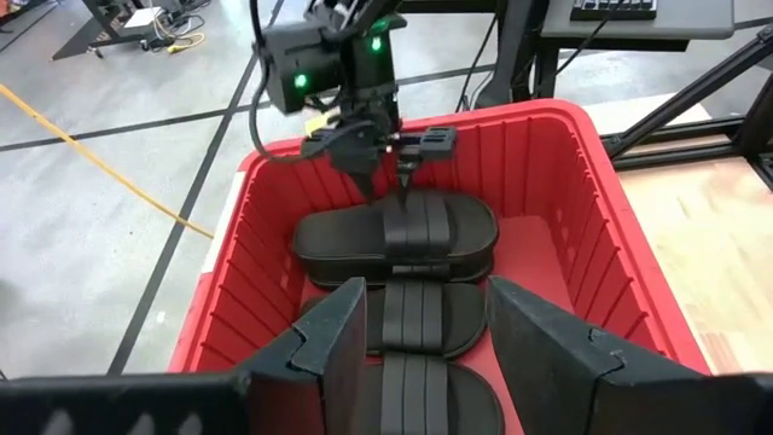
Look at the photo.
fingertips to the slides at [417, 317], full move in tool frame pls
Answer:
Right by 0.9 in; down by 8.7 in; forward by 12.5 in
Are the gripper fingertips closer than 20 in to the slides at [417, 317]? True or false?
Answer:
True
